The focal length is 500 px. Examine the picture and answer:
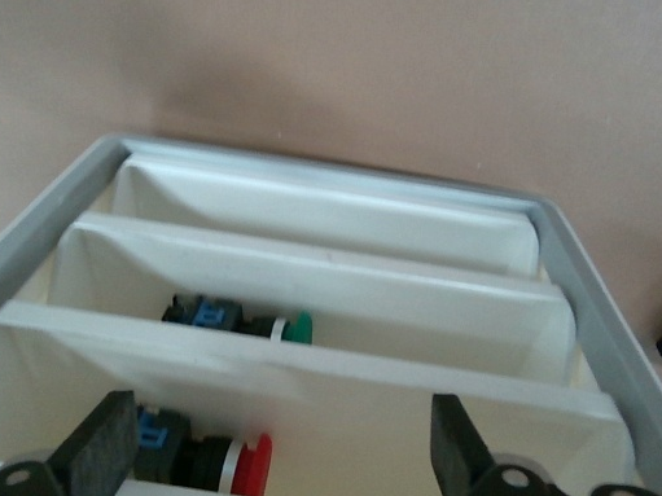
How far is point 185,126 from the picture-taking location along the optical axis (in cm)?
31.6

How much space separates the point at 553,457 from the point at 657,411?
0.04 meters

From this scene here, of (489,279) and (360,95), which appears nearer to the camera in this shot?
(489,279)

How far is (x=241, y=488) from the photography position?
0.696 feet

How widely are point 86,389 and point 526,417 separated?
18.7 centimetres

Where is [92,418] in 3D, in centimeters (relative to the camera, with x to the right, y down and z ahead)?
(-6.3, 4.5, 13.0)

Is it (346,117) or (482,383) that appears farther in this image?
(346,117)

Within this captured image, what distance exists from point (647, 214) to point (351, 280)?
0.20m

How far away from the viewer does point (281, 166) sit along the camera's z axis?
30.7cm

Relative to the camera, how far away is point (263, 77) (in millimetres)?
291

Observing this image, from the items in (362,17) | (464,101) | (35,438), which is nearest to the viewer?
(35,438)

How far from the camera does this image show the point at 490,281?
0.25 metres

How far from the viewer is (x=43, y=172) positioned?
0.35 metres

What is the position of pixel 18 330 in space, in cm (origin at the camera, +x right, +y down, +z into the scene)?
(-12.5, 3.3, 19.6)

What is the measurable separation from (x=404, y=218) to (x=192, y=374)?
162mm

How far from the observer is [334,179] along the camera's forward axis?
308 millimetres

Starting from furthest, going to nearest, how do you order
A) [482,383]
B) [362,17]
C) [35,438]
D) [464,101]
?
[464,101], [362,17], [35,438], [482,383]

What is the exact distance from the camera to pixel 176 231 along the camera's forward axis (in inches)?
10.00

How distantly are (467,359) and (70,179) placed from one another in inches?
9.32

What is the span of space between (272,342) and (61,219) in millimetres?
129

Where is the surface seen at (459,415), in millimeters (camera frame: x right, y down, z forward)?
(35, 45, 138)

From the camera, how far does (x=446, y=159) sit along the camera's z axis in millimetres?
308

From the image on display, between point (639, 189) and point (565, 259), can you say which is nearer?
point (565, 259)
